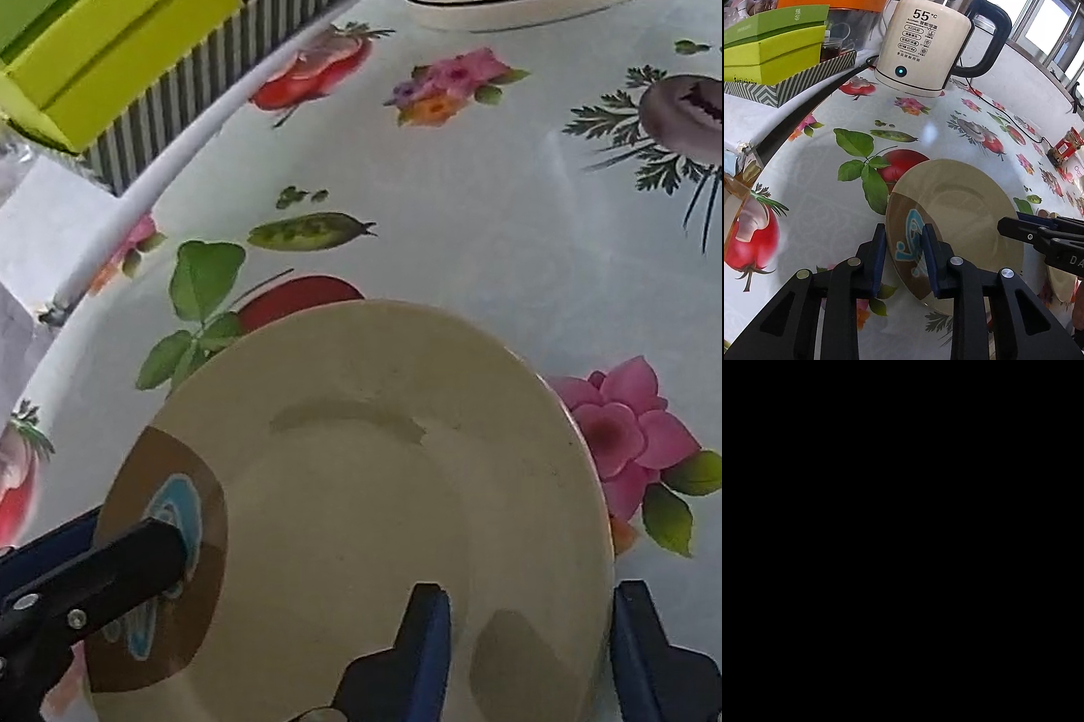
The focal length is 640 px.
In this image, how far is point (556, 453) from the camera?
125 millimetres

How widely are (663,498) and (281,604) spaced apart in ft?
0.316

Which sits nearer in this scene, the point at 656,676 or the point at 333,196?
the point at 656,676

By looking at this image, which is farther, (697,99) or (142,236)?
(142,236)

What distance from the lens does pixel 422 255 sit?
19.8cm

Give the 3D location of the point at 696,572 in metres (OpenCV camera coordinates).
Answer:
(0.069, 0.044, 0.114)

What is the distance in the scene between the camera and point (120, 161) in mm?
334

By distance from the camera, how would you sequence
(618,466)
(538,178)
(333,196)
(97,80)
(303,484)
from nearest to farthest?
(618,466), (303,484), (538,178), (333,196), (97,80)

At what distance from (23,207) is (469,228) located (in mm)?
405

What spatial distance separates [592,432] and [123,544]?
0.406 feet

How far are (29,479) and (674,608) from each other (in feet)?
0.825

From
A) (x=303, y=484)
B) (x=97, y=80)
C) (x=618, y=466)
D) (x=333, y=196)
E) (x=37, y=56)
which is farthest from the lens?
(x=97, y=80)

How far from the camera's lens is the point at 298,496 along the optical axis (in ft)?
0.538

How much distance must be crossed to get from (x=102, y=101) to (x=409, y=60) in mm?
194

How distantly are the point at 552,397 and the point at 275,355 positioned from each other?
0.267ft

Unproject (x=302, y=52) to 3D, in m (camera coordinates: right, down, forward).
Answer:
(-0.040, -0.167, 0.320)

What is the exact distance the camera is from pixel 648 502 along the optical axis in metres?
0.127

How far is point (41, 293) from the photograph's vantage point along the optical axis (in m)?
0.340

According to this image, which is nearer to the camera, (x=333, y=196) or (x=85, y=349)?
(x=333, y=196)

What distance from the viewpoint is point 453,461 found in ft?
0.474

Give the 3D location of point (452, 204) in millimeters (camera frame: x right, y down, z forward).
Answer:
(28, -52, 205)

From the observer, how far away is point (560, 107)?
0.209 metres

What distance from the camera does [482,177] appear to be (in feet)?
0.673
